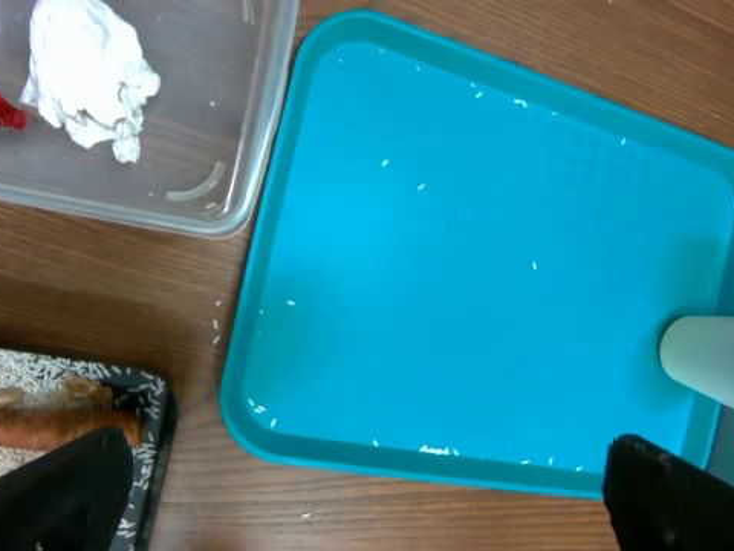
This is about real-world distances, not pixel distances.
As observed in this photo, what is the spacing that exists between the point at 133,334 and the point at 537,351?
0.951 feet

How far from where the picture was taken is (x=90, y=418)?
0.970 feet

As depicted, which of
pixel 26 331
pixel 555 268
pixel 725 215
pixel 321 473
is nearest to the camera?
pixel 26 331

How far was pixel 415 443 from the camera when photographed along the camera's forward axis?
0.36 m

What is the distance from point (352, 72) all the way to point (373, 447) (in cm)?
26.2

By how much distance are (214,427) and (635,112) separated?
38.7cm

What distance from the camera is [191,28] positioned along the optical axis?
0.30 metres

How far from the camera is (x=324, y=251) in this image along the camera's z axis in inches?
13.28

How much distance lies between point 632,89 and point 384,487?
36.8 cm

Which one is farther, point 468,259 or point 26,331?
point 468,259

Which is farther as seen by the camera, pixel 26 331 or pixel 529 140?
pixel 529 140

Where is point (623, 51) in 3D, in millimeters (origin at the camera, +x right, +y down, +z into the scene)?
(205, -179, 393)

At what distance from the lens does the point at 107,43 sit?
263 millimetres

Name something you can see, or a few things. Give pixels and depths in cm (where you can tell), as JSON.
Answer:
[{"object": "crumpled white tissue", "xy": [86, 69], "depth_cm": 25.7}, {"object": "clear plastic bin", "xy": [224, 182]}]

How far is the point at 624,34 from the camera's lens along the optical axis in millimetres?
392

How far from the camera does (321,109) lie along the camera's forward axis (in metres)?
0.33

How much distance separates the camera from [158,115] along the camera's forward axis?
303mm

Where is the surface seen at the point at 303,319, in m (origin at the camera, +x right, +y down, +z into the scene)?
(-0.043, 0.030, 0.337)
